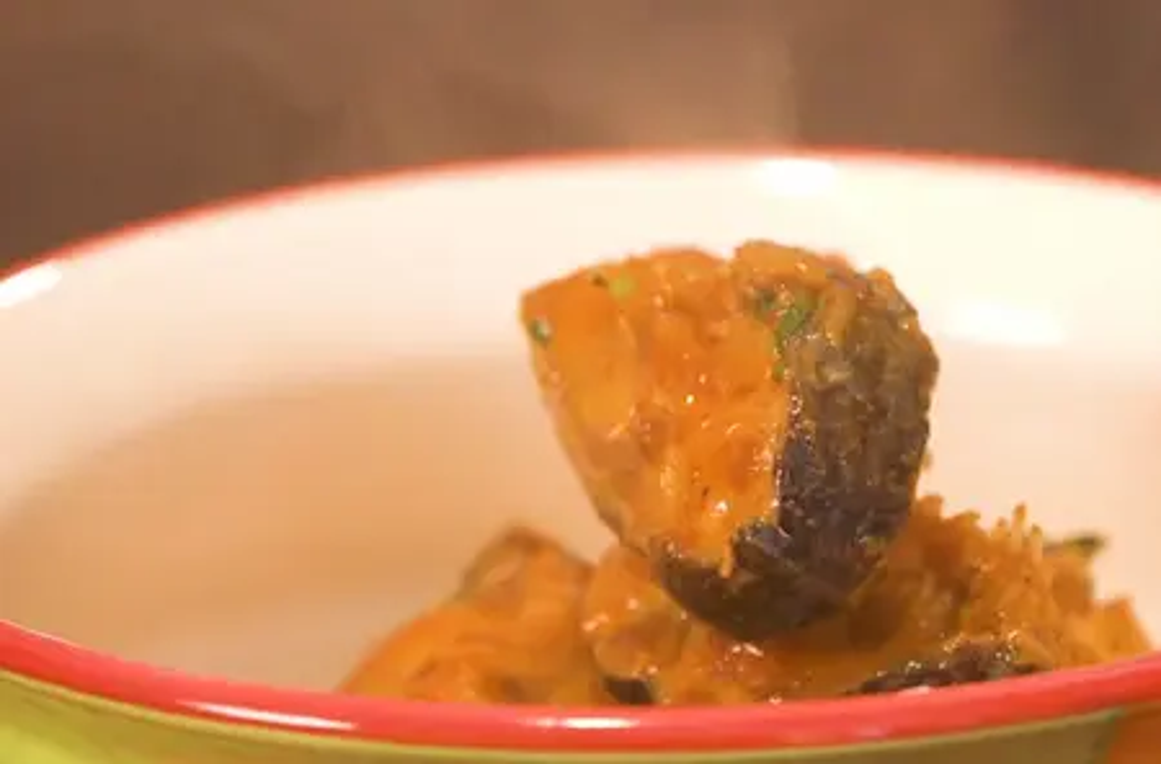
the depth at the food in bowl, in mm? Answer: 353 mm
